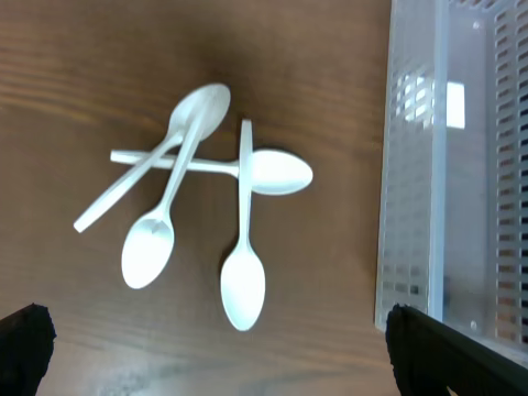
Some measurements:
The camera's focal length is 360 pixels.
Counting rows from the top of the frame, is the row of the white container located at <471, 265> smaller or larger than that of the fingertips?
Smaller

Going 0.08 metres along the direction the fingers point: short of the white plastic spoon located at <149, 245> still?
Yes

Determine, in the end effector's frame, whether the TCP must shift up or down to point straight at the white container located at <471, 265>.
Down

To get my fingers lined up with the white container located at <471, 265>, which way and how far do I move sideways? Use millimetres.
Right: 229 millimetres

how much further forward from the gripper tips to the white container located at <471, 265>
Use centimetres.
Approx. 18.7 centimetres

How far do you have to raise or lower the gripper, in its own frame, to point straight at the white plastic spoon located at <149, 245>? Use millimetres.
Down: 84 millimetres

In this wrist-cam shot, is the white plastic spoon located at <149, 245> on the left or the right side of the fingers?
Left

